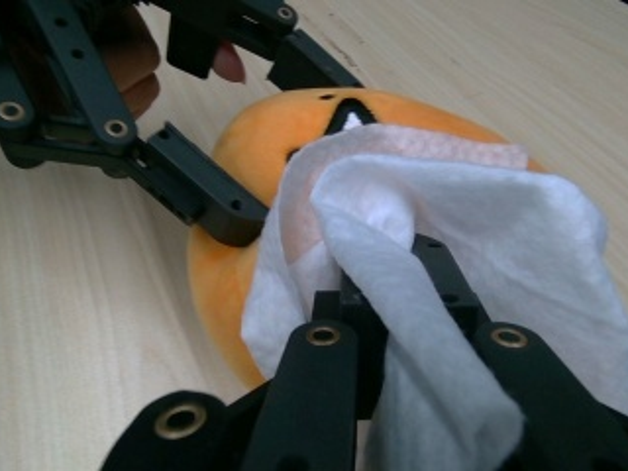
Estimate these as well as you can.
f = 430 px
point (530, 285) camera range: 10.4 centimeters
proximity winner the white wipe at pixel (481, 216) vs point (409, 316): point (409, 316)
distance point (570, 297) to the white wipe at pixel (481, 216): 2.8 centimeters
nearest to cam (point (316, 75)|point (570, 297)): point (570, 297)
point (385, 293) observed depth: 7.8 centimeters
measured depth of point (322, 132): 12.8 centimeters
